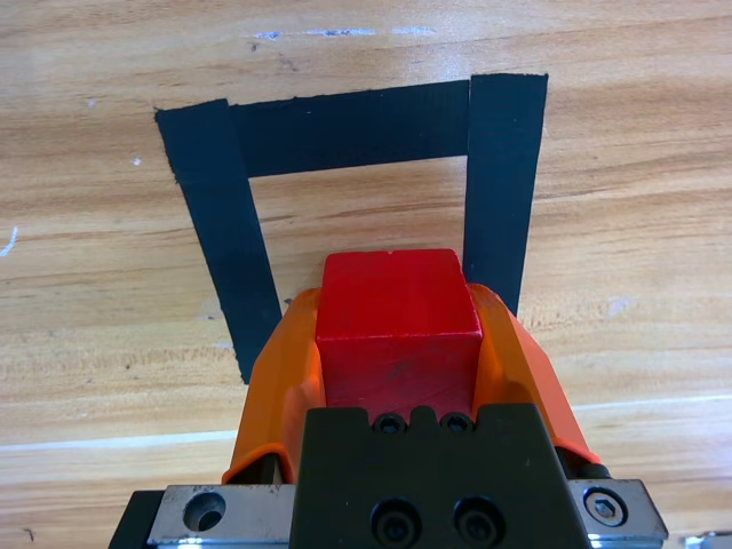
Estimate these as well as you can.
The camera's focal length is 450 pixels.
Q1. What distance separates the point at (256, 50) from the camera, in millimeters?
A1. Approximately 110 millimeters.

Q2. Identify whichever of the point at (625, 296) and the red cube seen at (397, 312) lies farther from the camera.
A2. The point at (625, 296).

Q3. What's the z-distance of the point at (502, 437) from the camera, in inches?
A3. Approximately 2.6 inches.

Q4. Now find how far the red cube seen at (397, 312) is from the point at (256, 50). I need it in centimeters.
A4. Approximately 7.4 centimeters.

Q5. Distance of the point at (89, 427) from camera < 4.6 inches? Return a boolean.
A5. False

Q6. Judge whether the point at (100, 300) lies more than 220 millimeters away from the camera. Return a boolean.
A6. False

